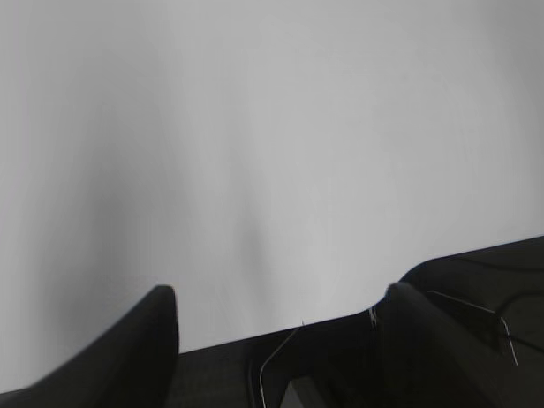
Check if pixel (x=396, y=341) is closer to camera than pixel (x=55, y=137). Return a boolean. true
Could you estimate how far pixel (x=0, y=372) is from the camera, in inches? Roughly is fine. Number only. 11
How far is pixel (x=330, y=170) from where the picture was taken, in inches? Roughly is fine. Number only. 11
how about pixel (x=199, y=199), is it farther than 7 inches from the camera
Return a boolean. true
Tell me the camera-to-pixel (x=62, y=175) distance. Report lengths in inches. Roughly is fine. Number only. 11
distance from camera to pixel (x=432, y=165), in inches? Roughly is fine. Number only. 11
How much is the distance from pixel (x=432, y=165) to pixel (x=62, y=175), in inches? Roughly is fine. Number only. 10
